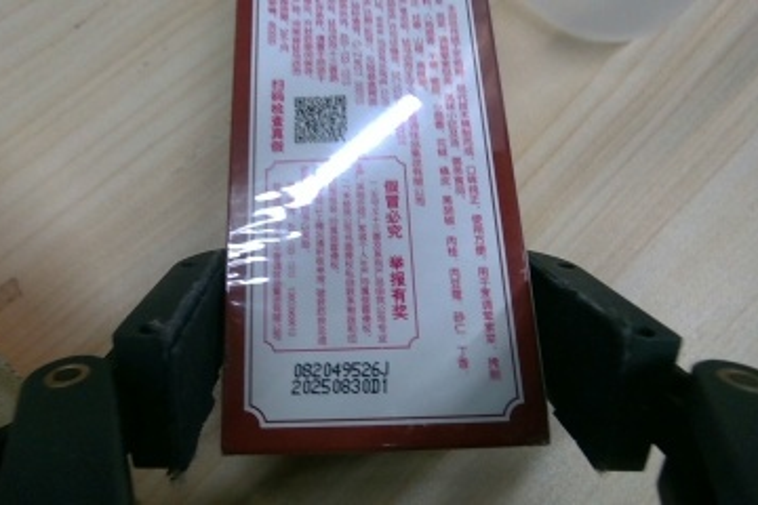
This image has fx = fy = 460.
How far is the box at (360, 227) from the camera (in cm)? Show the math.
True size ≈ 5.2 cm
Endpoints: (230, 227), (519, 227)
Size in pixels = 519 - 230 = 289 px
Distance = focal length × true size / size in pixels = 460 × 5.2 / 289 = 8.3 cm
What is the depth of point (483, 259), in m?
0.081
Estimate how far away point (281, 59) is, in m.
0.091
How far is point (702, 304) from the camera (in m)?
0.108
